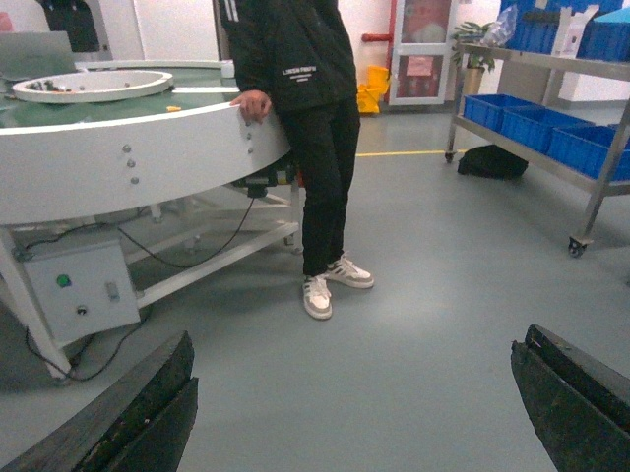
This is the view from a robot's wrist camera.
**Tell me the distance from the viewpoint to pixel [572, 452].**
about 0.08 m

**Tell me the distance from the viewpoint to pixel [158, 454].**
about 0.08 m

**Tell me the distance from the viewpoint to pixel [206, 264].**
about 1.65 m

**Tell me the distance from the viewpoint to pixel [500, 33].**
about 2.57 m

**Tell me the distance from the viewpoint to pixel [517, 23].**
about 2.46 m

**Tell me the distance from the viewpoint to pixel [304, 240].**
about 1.59 m

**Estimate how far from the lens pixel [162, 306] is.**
about 1.68 m

